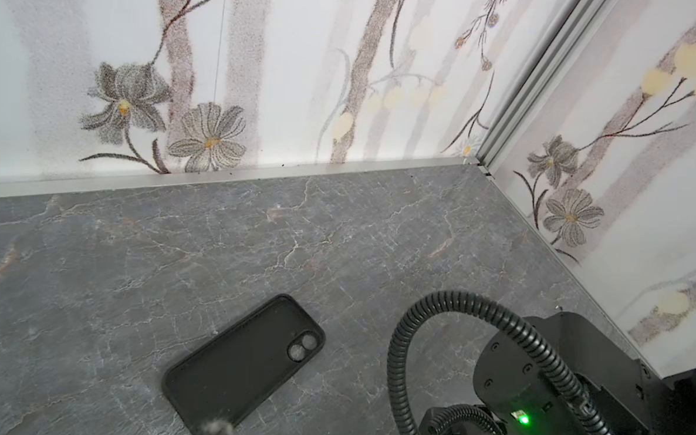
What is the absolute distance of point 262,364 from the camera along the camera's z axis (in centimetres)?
38.3

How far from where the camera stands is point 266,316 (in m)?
0.419

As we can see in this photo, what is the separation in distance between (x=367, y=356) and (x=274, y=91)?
34.2 cm

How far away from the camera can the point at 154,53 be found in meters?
0.432

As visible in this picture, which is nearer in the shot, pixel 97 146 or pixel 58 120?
pixel 58 120

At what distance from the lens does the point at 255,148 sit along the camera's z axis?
0.582 m

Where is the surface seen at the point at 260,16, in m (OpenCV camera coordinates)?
(-0.100, -0.218, 0.461)

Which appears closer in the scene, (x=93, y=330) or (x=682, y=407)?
(x=682, y=407)

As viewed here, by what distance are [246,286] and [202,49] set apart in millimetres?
257

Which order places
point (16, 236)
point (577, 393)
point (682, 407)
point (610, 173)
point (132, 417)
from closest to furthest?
point (577, 393), point (682, 407), point (132, 417), point (16, 236), point (610, 173)

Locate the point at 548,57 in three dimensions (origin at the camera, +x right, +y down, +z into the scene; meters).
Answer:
(0.380, -0.280, 0.743)

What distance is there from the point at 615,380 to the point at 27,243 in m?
0.484

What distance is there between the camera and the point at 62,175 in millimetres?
468

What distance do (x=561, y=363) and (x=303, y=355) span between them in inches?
10.92

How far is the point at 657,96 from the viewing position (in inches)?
24.64

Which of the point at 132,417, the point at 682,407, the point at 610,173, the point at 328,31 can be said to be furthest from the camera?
the point at 610,173

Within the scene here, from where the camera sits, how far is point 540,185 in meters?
0.800

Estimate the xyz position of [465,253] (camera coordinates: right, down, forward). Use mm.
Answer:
(183, 54, 610)

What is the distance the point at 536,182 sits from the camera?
0.806m

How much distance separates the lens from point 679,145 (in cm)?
60.9

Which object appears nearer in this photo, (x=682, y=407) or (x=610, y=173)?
(x=682, y=407)

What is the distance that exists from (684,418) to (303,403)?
0.286 m

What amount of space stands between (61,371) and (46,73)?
0.269m
